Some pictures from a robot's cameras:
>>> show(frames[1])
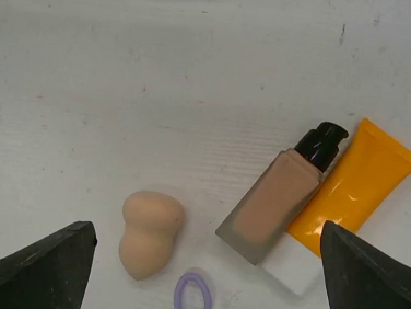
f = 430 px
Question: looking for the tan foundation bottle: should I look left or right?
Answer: right

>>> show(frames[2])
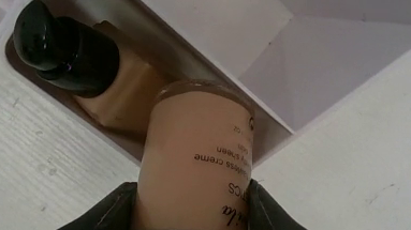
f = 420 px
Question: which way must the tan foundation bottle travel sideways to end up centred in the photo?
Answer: right

